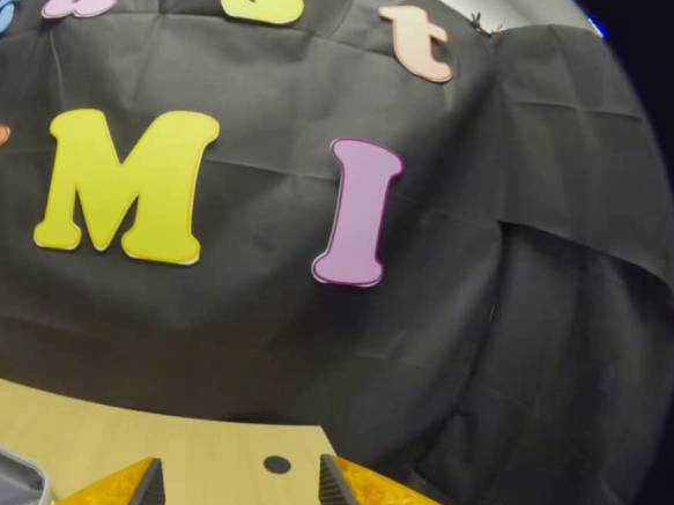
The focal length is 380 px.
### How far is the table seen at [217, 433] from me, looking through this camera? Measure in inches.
I'd say 26.4 inches.

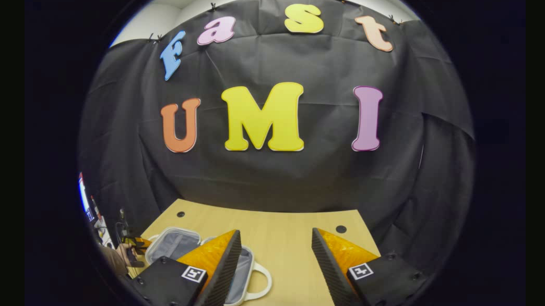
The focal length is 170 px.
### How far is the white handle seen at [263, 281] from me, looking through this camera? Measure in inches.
I'd say 16.4 inches.

